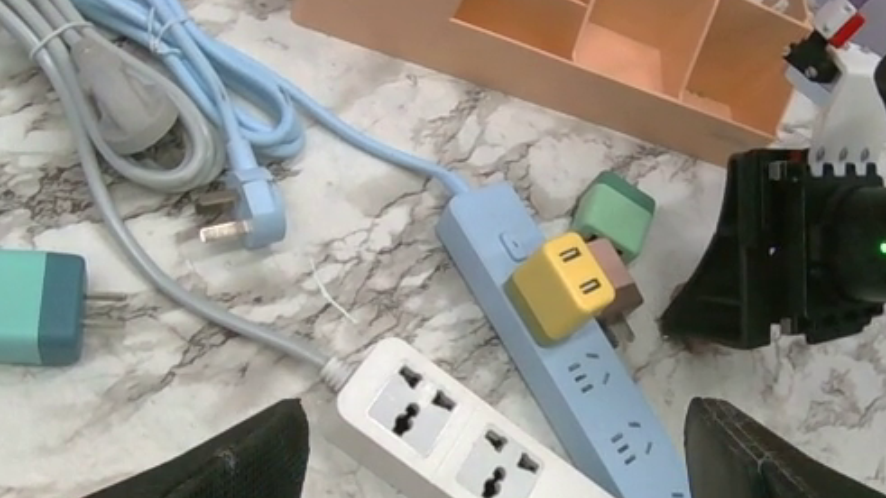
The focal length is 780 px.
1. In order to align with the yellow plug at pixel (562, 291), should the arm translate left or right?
I'd say right.
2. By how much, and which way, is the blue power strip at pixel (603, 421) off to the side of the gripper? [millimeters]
It's 44 mm right.
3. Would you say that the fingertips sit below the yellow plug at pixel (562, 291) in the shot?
Yes.
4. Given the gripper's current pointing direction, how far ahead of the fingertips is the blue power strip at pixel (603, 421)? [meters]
Around 0.134 m to go.
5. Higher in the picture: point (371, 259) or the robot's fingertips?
Point (371, 259) is higher in the picture.
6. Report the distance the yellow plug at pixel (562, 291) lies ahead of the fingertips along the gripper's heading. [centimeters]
Approx. 16.3 cm.
